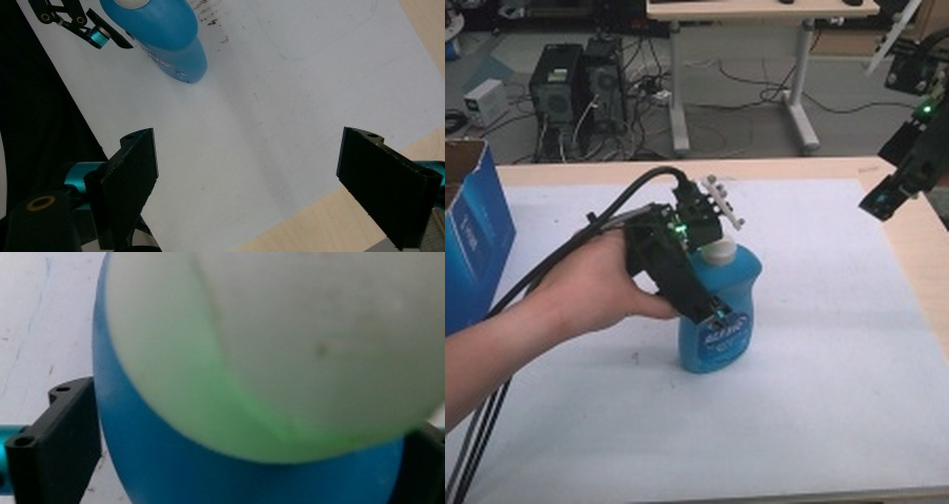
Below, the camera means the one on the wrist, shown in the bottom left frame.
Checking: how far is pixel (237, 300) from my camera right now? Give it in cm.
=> 6.9 cm
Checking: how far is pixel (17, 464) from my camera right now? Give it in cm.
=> 7.4 cm
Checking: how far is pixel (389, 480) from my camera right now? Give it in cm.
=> 9.1 cm
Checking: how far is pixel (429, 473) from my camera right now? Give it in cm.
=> 8.9 cm
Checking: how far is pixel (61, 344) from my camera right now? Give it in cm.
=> 22.5 cm
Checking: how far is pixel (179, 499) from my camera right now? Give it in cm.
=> 7.8 cm
